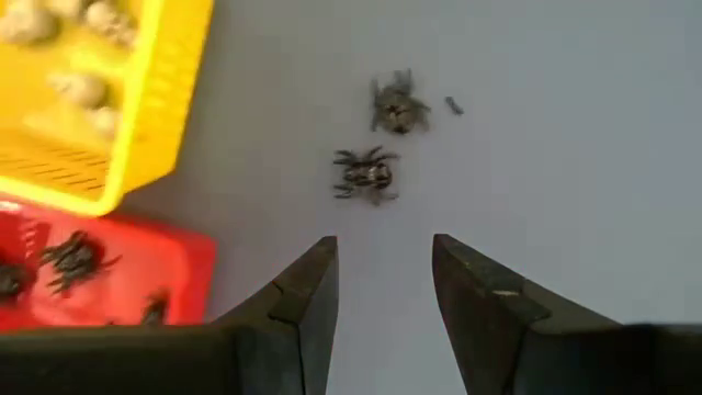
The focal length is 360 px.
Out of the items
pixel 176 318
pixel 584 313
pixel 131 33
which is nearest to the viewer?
pixel 584 313

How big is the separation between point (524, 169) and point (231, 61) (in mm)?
149

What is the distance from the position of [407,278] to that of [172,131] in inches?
4.94

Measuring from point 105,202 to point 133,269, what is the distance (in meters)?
0.075

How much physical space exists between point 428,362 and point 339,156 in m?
0.109

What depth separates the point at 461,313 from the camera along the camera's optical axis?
84 mm

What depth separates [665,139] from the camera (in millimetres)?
163

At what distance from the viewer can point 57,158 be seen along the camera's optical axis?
0.153m

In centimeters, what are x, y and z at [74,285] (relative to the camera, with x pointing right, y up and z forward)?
(-14.0, -4.5, 18.0)

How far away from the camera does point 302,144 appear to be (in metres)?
0.172

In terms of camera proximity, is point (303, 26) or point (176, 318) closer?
point (176, 318)

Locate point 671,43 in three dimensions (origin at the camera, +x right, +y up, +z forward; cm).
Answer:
(14.7, 7.0, 16.1)

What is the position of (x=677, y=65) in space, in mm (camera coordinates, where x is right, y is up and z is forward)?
(149, 60, 161)

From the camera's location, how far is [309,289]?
72mm

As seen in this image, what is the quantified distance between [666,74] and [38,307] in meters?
0.325

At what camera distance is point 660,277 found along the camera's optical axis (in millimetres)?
166

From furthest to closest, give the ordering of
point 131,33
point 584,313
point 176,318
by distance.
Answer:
1. point 131,33
2. point 176,318
3. point 584,313

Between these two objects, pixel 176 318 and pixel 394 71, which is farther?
pixel 394 71

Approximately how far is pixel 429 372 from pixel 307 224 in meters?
0.094

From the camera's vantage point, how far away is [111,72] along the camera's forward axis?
0.564ft

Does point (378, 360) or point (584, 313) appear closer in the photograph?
point (584, 313)

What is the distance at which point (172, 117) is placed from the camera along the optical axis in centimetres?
15.0

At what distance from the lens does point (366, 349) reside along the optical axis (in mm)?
175
